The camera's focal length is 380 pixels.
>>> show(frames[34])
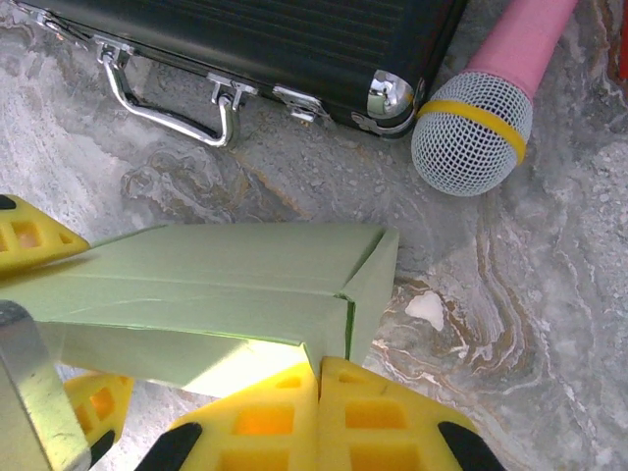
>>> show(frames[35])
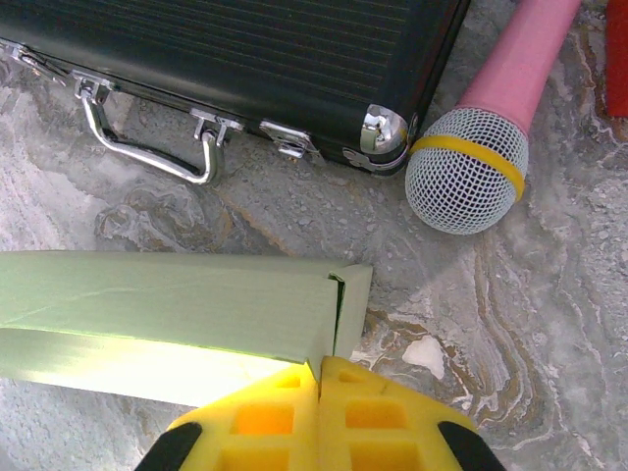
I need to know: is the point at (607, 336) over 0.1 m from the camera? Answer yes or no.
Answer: yes
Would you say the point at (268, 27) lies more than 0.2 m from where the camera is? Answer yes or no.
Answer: no
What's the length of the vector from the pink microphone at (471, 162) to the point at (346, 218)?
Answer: Looks like 0.079 m.
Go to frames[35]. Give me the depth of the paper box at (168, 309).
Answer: Looks like 0.092 m.
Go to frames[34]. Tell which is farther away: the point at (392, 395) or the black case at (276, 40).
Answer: The black case at (276, 40), by depth.
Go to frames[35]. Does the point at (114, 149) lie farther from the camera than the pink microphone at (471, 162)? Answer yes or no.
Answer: yes
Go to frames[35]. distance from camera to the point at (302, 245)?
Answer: Roughly 0.219 m.
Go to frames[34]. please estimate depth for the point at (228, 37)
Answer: 0.182 m or so.
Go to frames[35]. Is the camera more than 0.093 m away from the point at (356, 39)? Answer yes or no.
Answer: yes
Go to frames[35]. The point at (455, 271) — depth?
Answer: About 0.196 m.
